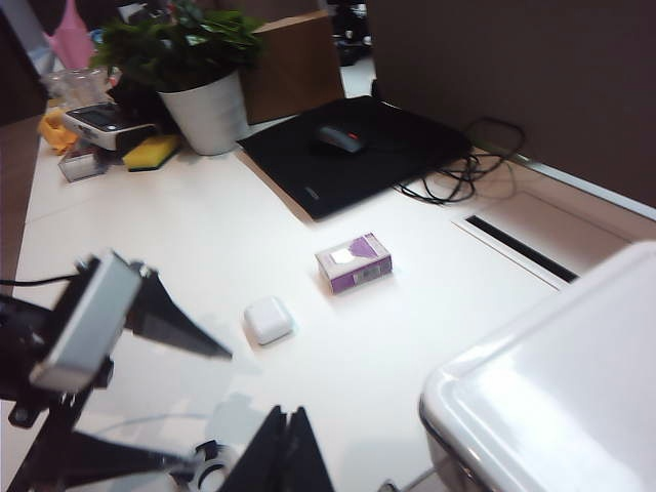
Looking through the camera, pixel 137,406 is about 0.452 m away.
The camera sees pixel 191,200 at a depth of 0.792 m.
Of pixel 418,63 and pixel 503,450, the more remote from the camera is pixel 418,63.
